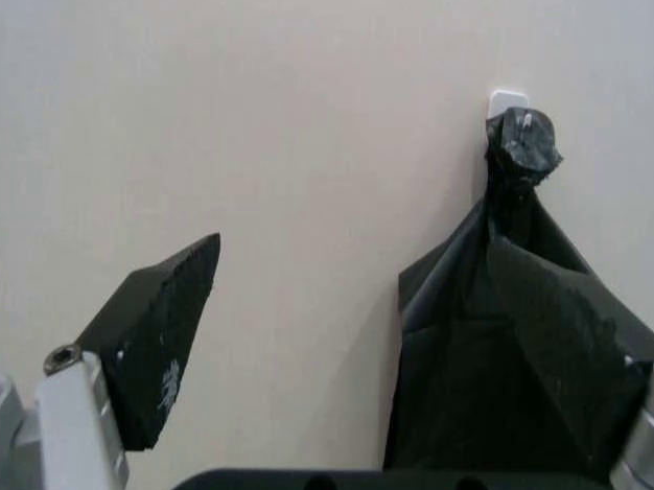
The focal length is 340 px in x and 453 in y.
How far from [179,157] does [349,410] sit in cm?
28.9

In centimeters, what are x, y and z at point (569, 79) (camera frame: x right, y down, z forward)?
(29.3, -14.9, 41.0)

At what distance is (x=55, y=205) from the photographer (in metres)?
0.349

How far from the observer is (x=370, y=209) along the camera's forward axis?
15.50 inches

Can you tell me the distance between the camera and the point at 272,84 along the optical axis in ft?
1.215

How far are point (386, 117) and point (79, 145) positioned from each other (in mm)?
327

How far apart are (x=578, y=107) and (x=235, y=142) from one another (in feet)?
1.344

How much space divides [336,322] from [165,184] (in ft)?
0.724

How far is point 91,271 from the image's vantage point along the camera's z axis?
1.174 feet

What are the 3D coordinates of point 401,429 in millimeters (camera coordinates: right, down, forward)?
(82, 152, 372)

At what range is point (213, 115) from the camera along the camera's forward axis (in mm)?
364

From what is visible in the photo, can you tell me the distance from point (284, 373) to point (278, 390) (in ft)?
0.054

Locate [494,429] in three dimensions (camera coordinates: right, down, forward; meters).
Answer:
(0.201, 0.166, 0.406)

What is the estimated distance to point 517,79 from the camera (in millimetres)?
403

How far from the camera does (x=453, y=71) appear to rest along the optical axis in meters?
0.393

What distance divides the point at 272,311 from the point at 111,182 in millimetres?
199

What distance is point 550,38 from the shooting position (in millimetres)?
403

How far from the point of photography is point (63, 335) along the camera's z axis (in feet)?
1.176
